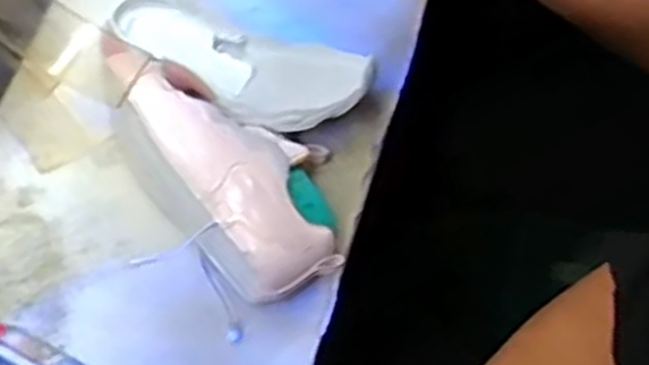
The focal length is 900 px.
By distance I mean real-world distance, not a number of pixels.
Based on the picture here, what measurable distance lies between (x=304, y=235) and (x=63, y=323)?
0.183m

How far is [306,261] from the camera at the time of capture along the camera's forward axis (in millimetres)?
596

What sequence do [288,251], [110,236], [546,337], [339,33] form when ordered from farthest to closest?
[339,33] > [110,236] > [288,251] > [546,337]

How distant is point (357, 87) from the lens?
0.641 metres

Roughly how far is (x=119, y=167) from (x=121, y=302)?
0.345 feet

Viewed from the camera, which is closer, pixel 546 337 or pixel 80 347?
pixel 546 337

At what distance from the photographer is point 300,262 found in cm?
59.4

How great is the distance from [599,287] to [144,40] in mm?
374

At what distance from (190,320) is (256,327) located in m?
0.046

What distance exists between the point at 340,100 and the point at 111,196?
0.608ft

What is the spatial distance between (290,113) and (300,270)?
11.9cm

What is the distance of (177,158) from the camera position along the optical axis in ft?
1.962

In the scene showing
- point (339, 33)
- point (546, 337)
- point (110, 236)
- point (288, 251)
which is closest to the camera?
point (546, 337)

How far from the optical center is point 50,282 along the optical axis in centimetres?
63.5

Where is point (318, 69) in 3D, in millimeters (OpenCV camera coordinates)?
(-4, -83, 665)

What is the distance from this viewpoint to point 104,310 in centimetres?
62.4

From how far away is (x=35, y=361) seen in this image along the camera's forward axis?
0.600 m

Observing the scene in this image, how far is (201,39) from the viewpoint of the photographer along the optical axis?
0.683 metres

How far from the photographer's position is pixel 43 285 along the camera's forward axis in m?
0.635

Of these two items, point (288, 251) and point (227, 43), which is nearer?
point (288, 251)

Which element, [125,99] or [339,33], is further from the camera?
[339,33]

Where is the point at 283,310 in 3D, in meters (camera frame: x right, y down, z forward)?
(-0.028, 0.088, 0.617)

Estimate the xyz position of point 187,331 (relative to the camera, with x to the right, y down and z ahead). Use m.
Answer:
(-0.094, 0.103, 0.613)
